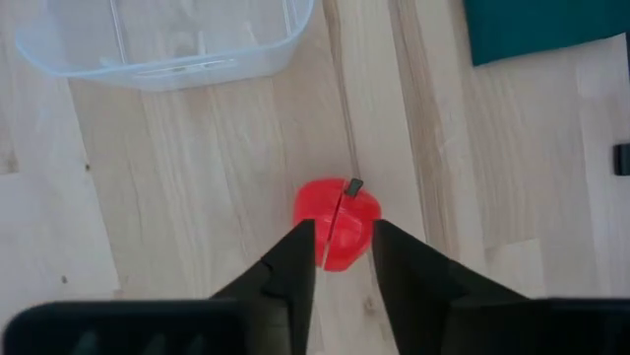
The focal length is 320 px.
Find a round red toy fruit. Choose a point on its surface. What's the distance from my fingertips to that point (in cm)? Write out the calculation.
Where the fingertips would meet: at (347, 236), depth ~ 11.0 cm
Round red toy fruit: at (338, 222), depth ~ 18.3 cm
Ahead = object depth - fingertip depth = 18.3 - 11.0 = 7.3 cm
Right of the fingertips ~ 0.2 cm
Down from the fingertips ~ 0.5 cm
Total distance = sqrt(ahead**2 + right**2 + down**2) = sqrt(7.3**2 + 0.2**2 + 0.5**2) = 7.3 cm
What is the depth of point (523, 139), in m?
0.241
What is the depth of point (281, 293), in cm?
6.0
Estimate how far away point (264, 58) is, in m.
0.180
